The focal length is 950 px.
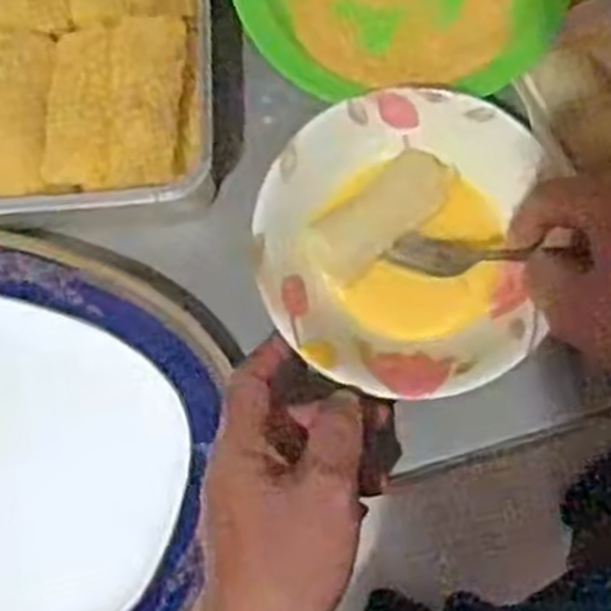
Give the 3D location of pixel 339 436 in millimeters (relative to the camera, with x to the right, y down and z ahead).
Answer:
(17, 60, 450)

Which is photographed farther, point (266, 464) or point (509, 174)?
point (509, 174)

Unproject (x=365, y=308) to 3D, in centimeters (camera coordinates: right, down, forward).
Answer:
(3.4, 0.1, 53.6)

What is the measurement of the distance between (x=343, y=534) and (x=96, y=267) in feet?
0.724

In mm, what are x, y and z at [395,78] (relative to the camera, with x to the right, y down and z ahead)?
(55, -138, 564)

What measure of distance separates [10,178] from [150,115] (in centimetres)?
8.4

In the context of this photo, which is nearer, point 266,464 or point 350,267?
point 266,464

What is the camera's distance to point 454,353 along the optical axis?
513 millimetres

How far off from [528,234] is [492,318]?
0.070m

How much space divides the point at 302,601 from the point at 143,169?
0.743 feet

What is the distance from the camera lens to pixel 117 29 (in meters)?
0.514

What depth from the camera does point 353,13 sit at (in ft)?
1.871

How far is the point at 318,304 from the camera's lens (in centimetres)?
53.1

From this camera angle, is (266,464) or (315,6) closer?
(266,464)

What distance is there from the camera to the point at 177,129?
509 mm

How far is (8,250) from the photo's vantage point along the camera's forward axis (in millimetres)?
547

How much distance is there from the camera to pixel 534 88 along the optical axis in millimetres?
551

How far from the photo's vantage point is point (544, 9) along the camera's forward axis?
55.5 centimetres

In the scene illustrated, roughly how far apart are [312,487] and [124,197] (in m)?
0.207

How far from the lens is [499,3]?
0.562 m

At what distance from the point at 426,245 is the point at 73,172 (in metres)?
0.196
